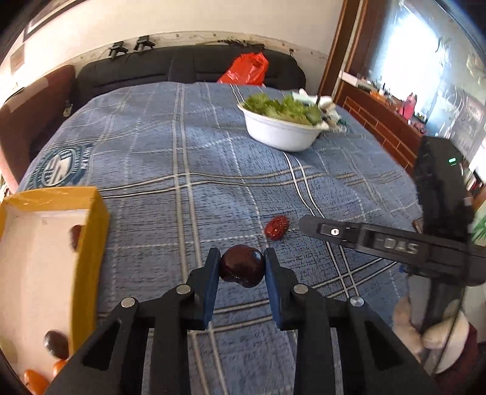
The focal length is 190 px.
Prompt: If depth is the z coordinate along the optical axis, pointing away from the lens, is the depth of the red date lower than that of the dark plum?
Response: no

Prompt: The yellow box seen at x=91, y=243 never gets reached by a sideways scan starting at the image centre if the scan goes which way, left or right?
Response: right

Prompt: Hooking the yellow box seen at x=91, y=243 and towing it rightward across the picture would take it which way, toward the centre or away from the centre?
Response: toward the centre

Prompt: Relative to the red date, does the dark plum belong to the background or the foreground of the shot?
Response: the foreground

